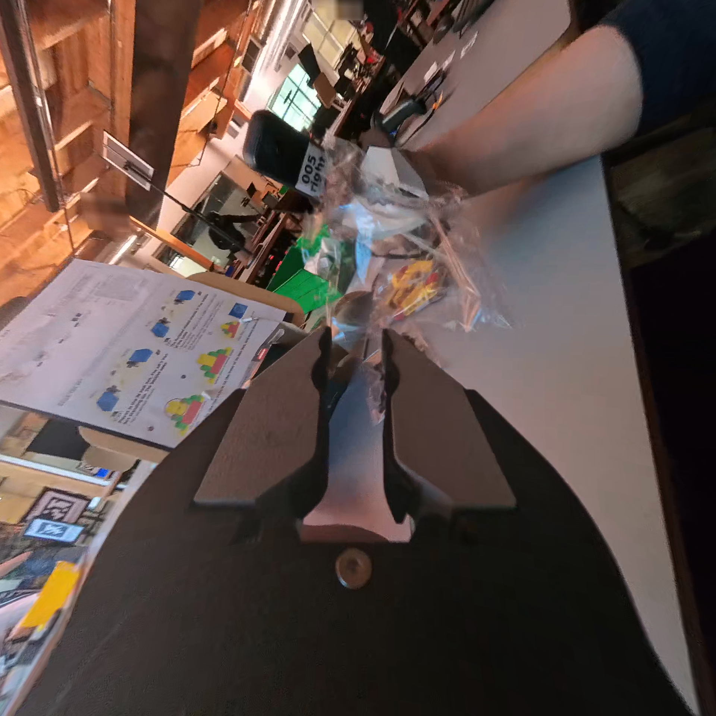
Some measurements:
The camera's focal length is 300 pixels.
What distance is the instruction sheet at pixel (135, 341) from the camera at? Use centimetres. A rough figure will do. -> 49 cm
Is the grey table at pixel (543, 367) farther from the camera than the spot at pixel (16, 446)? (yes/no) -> no
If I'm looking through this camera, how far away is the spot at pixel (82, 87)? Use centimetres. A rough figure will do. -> 394 cm
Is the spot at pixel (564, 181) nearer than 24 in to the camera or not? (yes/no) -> yes
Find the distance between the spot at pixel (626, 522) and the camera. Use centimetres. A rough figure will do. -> 15 cm
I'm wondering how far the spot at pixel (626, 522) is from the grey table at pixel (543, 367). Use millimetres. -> 104 mm
